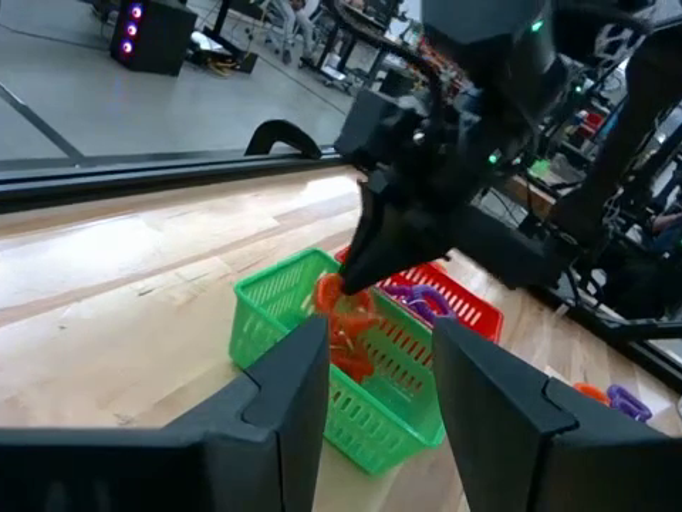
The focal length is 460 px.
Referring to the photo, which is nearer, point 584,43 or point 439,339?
point 439,339

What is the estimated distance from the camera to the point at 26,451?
0.112 feet

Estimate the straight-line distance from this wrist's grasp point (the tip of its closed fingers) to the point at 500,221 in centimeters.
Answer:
17.3

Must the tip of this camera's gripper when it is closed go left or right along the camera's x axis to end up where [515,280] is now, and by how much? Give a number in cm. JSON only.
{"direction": "right", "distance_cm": 8.9}

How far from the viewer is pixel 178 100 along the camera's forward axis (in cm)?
295.6

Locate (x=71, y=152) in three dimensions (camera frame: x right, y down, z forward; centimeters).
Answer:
(-113.2, -43.3, 194.6)

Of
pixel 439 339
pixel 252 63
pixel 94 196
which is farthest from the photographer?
pixel 252 63

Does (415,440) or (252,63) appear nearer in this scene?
(415,440)

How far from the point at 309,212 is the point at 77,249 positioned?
28.8 cm

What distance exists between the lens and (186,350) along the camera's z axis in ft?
0.982

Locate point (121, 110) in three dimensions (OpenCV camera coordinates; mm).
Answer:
(-1158, -769, 2443)

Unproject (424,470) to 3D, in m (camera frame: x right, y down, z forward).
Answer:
(0.057, 0.146, 0.310)

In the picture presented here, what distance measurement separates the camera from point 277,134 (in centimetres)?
69.6

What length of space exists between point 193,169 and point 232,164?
0.236ft

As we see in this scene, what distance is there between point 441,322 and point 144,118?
2724 mm

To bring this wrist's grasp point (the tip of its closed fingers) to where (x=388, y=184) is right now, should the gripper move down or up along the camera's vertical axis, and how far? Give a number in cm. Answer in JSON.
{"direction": "up", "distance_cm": 6.9}

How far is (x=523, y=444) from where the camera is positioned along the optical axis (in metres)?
0.065

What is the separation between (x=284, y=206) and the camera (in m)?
0.549

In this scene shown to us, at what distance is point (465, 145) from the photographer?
286mm

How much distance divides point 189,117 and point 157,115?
9.67 inches

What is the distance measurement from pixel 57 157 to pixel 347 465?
2.047 metres

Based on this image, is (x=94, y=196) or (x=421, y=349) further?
(x=94, y=196)

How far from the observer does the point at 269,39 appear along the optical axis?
400.7cm

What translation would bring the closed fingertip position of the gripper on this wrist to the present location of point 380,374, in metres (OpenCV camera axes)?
(0.019, 0.073, 0.251)

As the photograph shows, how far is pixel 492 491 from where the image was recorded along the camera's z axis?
0.075 metres

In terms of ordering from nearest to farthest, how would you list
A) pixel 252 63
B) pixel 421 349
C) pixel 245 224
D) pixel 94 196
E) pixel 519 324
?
pixel 421 349 → pixel 94 196 → pixel 245 224 → pixel 519 324 → pixel 252 63

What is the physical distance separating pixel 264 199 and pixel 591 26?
14.38 inches
